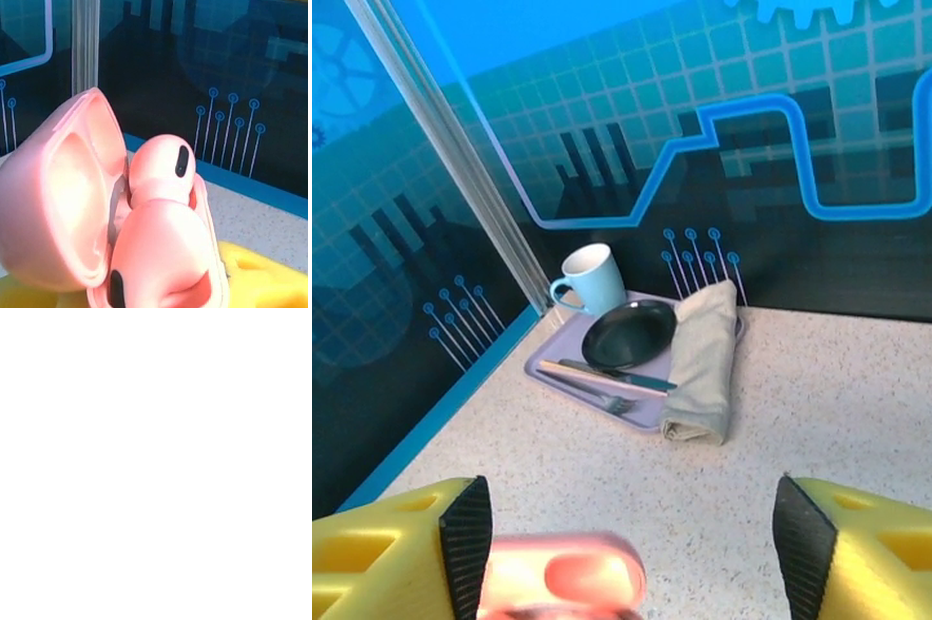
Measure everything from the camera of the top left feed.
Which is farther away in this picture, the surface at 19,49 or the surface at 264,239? the surface at 19,49
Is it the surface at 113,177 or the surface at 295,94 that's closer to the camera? the surface at 113,177
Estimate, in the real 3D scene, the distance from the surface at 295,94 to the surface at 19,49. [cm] roughly 45.6 cm
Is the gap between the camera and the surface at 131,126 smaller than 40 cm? nope
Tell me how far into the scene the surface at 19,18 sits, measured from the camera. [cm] roughly 65.7 cm
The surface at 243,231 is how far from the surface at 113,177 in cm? roughly 53.4 cm
